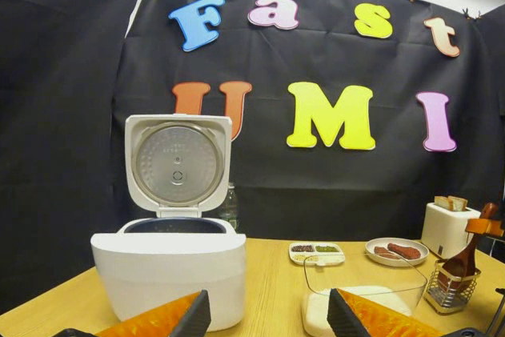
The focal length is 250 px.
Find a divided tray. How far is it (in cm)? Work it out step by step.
Pixel: (315, 252)
Opposite edges: (288, 253), (344, 255)
Apparent size = sqrt((344 - 288)**2 + (255 - 253)**2) = 56 px
Real size ~ 16.0 cm
Distance = focal length * real size / apparent size = 250 * 16.0 / 56 = 71.4 cm
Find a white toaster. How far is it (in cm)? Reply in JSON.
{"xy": [447, 226], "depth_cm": 60.7}
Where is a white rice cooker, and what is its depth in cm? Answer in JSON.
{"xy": [169, 275], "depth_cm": 28.6}
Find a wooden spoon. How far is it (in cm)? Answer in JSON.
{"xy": [467, 255], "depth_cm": 35.9}
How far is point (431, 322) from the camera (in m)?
0.335
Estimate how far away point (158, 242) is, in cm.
30.4
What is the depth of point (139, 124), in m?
0.463
